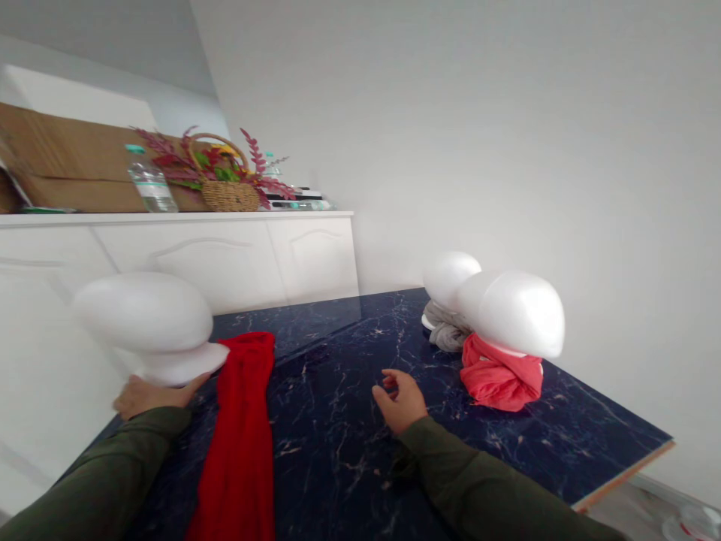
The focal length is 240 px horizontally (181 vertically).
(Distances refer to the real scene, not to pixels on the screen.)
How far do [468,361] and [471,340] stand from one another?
5.8 centimetres

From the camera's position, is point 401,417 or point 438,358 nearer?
point 401,417

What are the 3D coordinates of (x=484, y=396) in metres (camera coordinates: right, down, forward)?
(0.215, 0.292, 0.368)

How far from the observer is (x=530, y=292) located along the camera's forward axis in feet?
1.124

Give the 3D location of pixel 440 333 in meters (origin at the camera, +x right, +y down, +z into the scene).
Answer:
(0.197, 0.206, 0.548)

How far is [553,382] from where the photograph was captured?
1.311 ft

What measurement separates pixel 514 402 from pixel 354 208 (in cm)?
110.0

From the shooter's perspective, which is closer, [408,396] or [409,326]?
[408,396]

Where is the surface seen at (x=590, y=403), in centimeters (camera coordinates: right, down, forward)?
(41.0, 31.6, 34.1)

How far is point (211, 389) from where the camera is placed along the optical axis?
0.546 m

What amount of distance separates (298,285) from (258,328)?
0.371 m

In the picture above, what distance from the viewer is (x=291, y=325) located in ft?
2.498

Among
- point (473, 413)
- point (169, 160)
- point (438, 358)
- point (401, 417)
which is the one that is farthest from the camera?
point (169, 160)

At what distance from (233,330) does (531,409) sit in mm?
785

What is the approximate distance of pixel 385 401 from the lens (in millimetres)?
342

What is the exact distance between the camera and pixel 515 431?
0.317 m

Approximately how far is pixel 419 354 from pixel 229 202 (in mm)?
814

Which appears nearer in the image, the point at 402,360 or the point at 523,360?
the point at 523,360

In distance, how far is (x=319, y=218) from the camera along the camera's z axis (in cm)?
108.2

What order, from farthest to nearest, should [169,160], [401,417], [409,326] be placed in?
1. [169,160]
2. [409,326]
3. [401,417]

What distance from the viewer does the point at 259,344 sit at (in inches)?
24.93

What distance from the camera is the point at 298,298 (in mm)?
1124

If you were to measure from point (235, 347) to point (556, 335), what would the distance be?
2.272 feet
